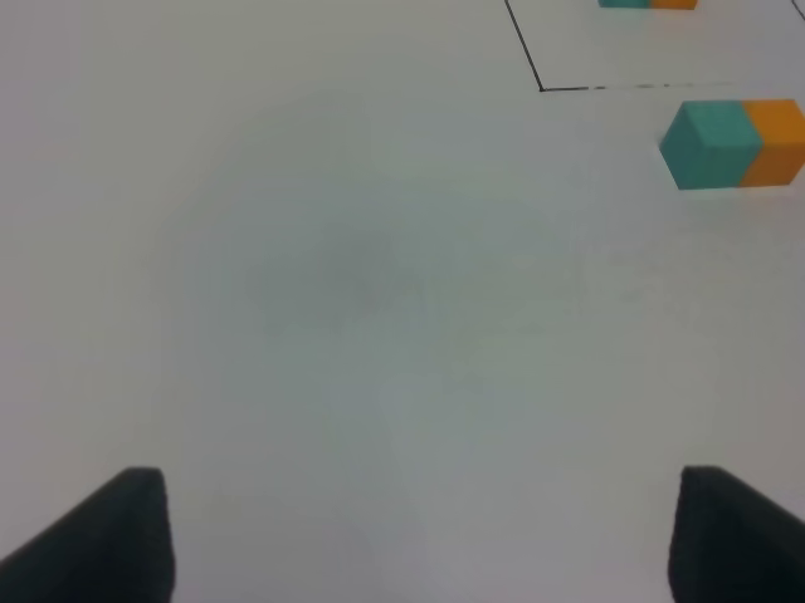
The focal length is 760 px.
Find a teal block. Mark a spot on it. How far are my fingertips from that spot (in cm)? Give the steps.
Where the fingertips would meet: at (430, 492), depth ≈ 12.4 cm
Teal block: at (707, 143), depth ≈ 46.8 cm
Forward = object depth − fingertip depth = 46.8 − 12.4 = 34.4 cm
Right of the fingertips ≈ 17.8 cm
Down from the fingertips ≈ -12.9 cm
Straight-line distance = √(forward² + right² + down²) = √(34.4² + 17.8² + (-12.9)²) = 40.8 cm
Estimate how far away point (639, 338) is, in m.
0.423
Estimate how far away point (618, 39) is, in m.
0.584
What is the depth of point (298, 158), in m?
0.475
